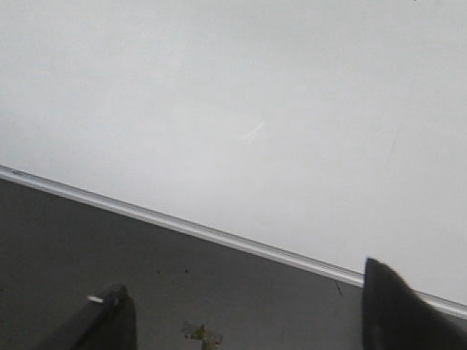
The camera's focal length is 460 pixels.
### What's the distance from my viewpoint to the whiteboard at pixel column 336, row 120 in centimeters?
~37.9 cm

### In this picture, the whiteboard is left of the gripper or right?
right

